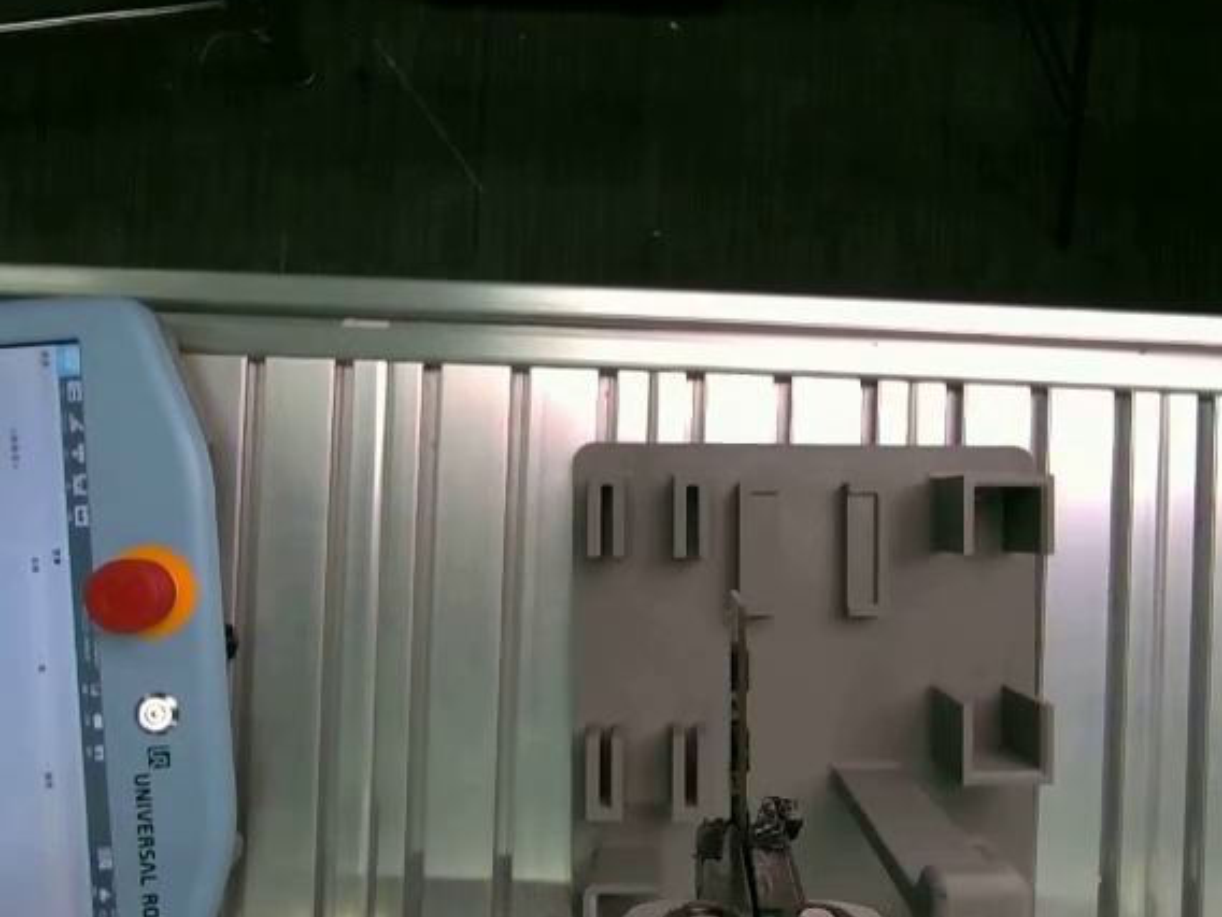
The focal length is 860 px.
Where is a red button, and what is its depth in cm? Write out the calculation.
Position in the image: (132, 593)
Edge pixels: (131, 558), (131, 633)
Size in the image = 633 - 558 = 75 px
True size ≈ 2.9 cm
Distance = focal length × true size / size in the image = 860 × 2.9 / 75 = 33.3 cm
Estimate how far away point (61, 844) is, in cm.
34.3
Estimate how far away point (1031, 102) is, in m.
1.17
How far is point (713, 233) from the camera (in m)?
1.15
